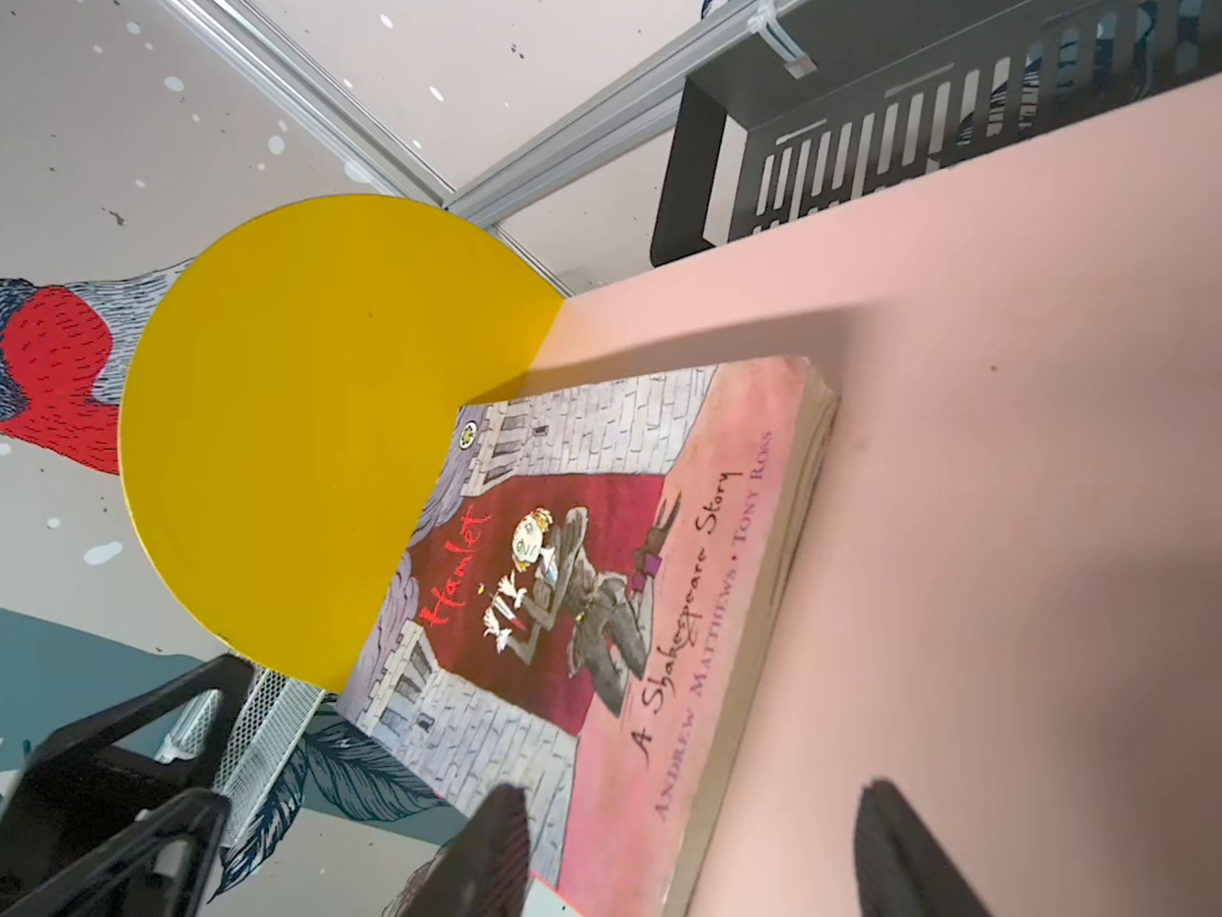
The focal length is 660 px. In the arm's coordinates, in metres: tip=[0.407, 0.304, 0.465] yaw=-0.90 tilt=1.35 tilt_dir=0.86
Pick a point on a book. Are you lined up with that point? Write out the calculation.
Book: pixel (568, 642)
Spot straight below the gripper: (861, 890)
Gap right in the picture ≈ -0.069 m
Gap up in the picture ≈ 0.065 m
Picture right, in the arm's axes = (cos(yaw), sin(yaw)) = (cos(-0.90), sin(-0.90)) = (0.622, -0.783)
Picture up, in the arm's axes = (-sin(yaw), cos(yaw)) = (0.783, 0.622)
Move = gap right × picture right + gap up × picture up = -0.069 × (0.622, -0.783) + 0.065 × (0.783, 0.622) = (0.008, 0.094) m
Target = tip + move = (0.407, 0.304) + (0.008, 0.094) = (0.415, 0.398) m
Length of the move = √(0.008² + 0.094²) = 0.094 m
Lined up (within 0.02 m)? 0.094 ≥ 0.02, so no
